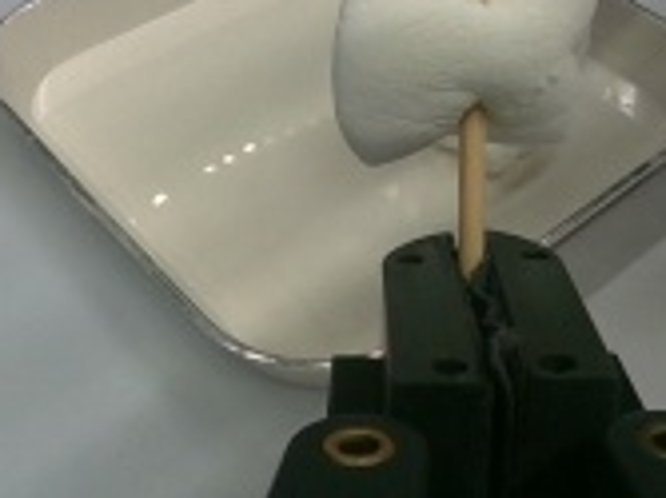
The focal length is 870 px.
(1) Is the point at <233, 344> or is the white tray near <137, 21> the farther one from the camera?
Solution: the white tray near <137, 21>
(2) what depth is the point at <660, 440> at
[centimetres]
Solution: around 7.2 centimetres
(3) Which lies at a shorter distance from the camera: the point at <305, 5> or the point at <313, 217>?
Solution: the point at <313, 217>
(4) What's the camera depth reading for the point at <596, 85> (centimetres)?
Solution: around 24.0 centimetres
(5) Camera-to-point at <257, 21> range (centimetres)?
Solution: around 26.3 centimetres
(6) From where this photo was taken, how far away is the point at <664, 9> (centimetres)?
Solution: around 26.5 centimetres
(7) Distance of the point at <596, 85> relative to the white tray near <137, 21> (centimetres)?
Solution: around 13.4 centimetres
